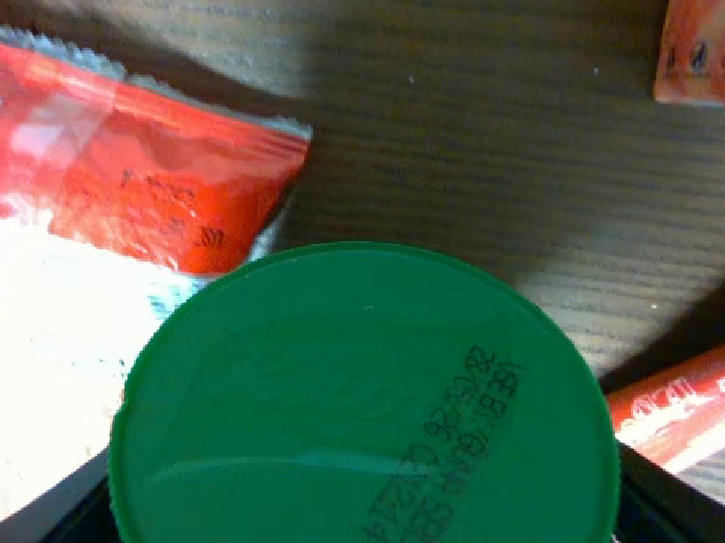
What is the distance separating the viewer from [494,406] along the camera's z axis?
0.06 meters

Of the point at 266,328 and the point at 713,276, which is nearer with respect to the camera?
the point at 266,328

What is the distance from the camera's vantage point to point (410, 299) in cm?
6.7

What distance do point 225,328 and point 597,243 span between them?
0.291ft

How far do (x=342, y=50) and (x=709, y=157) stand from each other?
81 mm

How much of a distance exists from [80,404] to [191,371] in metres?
0.06

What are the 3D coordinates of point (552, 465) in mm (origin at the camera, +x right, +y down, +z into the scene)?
(23, 24, 61)

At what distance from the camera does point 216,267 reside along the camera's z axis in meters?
0.10

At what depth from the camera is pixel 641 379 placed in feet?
0.42

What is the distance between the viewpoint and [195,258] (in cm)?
9.6

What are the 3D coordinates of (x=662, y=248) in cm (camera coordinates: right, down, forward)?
(6.8, -0.5, 11.4)

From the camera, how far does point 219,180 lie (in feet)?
0.31

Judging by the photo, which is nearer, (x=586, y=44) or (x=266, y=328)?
(x=266, y=328)

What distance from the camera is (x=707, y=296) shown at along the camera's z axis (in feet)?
0.39

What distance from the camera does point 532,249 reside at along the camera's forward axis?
0.12m

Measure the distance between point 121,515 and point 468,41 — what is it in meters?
0.10

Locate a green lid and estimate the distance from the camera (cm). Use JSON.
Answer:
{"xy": [364, 395], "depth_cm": 6.3}

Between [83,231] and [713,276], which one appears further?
[713,276]
